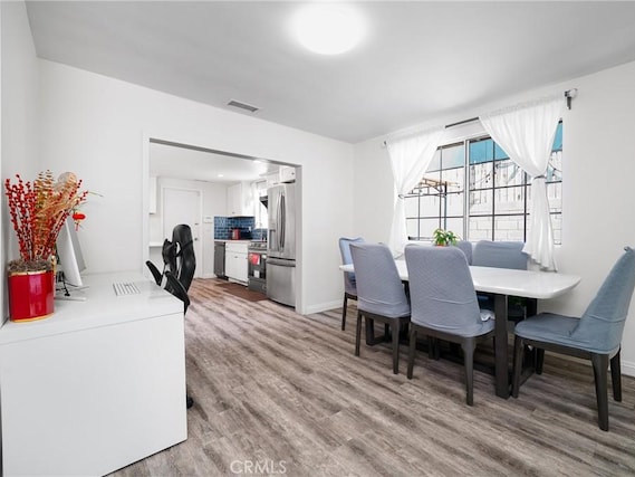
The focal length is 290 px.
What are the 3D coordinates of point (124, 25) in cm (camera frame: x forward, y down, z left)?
(194, -136, 123)

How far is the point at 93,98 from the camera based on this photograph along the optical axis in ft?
8.34

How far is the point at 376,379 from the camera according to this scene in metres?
2.20

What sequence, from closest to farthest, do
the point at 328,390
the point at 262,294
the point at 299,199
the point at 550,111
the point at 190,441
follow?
1. the point at 190,441
2. the point at 328,390
3. the point at 550,111
4. the point at 299,199
5. the point at 262,294

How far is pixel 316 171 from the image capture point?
412cm

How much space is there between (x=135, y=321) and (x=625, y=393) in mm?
3084

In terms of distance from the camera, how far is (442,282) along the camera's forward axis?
1873mm

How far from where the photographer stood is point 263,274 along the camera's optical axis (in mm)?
5260

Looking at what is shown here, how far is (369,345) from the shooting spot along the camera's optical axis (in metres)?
2.86

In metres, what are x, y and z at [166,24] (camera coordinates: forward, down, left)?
(1.91, -1.35, 0.95)

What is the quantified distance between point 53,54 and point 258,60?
151 centimetres

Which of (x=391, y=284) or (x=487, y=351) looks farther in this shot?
(x=487, y=351)

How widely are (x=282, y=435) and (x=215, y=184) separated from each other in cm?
686

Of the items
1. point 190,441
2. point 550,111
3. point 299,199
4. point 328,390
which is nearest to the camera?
point 190,441

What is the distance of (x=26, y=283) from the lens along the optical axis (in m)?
1.24

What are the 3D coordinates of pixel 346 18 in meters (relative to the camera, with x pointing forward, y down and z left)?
(1.79, -1.34, -0.18)

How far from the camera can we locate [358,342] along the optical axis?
2.60 metres

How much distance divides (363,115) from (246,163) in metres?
2.54

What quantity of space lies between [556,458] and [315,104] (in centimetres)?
323

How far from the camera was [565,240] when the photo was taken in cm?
253

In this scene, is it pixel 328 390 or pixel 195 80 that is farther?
pixel 195 80

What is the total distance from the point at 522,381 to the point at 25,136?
11.6 feet

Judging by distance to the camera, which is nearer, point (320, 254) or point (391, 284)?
point (391, 284)
